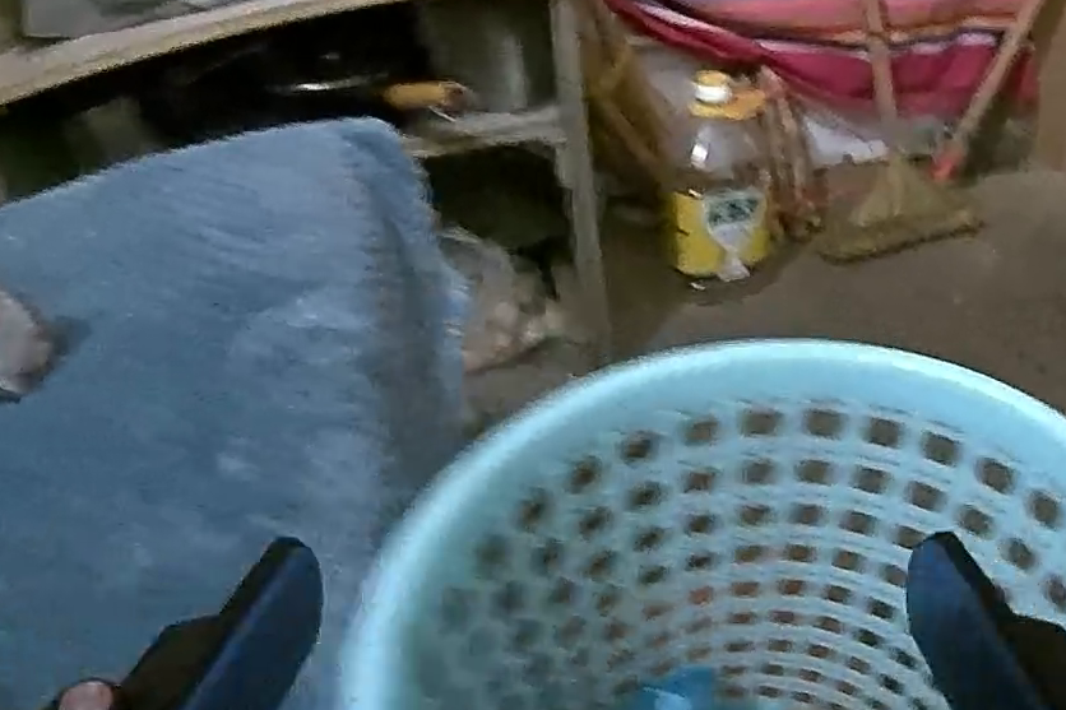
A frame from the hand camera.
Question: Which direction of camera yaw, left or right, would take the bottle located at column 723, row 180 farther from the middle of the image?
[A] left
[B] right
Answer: [A] left

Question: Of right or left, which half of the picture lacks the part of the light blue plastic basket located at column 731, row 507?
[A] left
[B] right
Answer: [A] left

